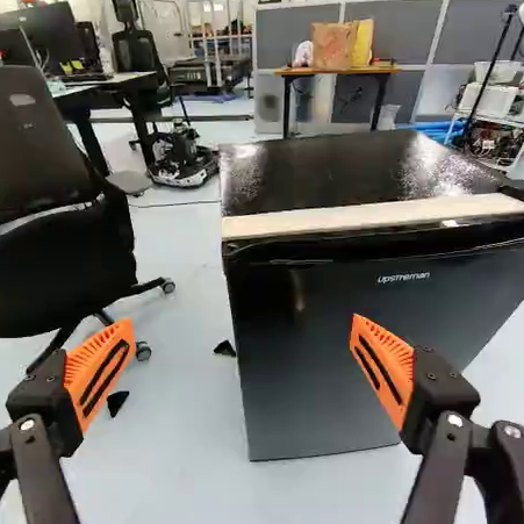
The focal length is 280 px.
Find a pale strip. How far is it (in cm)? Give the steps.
Pixel: (377, 217)
Edge pixels: (222, 229), (523, 202)
Span in pixels = sqrt((523 - 222)**2 + (229 - 202)**2) = 302 px
Real span ~ 41.7 cm
Distance = focal length * real span / span in pixels = 280 * 41.7 / 302 = 38.7 cm
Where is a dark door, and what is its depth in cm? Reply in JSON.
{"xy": [325, 332], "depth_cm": 43.4}
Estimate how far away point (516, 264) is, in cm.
37.4
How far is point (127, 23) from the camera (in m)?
1.993
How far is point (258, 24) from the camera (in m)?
2.580
